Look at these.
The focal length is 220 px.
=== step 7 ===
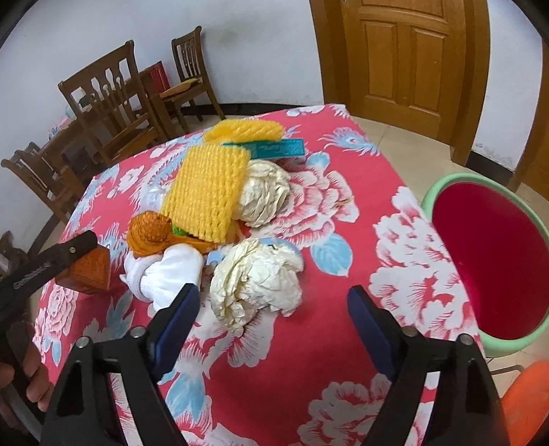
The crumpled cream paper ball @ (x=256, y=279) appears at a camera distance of 12.1 centimetres.
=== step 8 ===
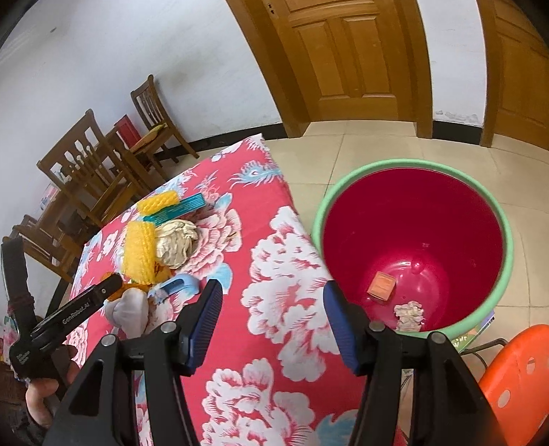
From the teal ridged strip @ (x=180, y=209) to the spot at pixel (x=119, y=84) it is 234.1 centimetres.
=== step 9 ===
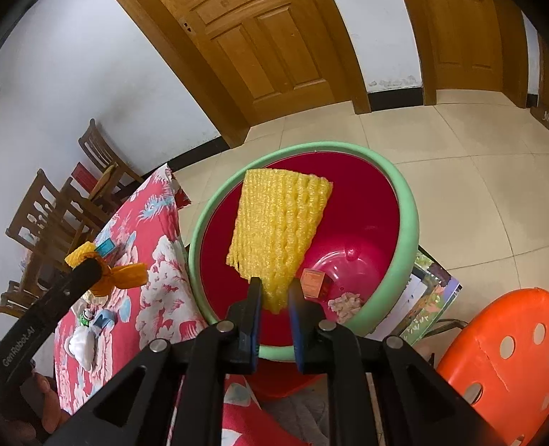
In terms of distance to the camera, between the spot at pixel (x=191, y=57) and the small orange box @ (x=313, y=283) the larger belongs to the spot at pixel (x=191, y=57).
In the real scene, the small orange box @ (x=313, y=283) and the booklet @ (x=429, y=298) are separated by 22.4 centimetres, point to point.
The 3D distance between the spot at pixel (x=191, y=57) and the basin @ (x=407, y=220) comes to 149.6 centimetres.
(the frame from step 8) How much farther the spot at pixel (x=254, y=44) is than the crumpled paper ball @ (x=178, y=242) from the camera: 72.2 centimetres.
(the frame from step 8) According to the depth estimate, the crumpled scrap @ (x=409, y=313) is 31.8 centimetres from the camera.
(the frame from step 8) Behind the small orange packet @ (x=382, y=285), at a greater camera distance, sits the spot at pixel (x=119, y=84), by 108.9 centimetres.
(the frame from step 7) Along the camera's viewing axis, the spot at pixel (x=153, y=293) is 13.5 centimetres out.
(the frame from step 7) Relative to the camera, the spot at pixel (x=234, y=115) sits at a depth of 178.3 centimetres.
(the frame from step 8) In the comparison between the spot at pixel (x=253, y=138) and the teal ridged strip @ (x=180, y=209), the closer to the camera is the teal ridged strip @ (x=180, y=209).
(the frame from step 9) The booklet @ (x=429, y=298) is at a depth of 30.5 centimetres.
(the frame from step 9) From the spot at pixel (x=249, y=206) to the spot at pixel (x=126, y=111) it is 178.2 centimetres.
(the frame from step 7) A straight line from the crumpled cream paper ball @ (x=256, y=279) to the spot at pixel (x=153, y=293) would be 8.0 centimetres long.
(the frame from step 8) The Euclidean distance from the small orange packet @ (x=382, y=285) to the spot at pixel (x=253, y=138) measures 39.2 centimetres.
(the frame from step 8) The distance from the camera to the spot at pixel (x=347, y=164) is 111.8 centimetres.
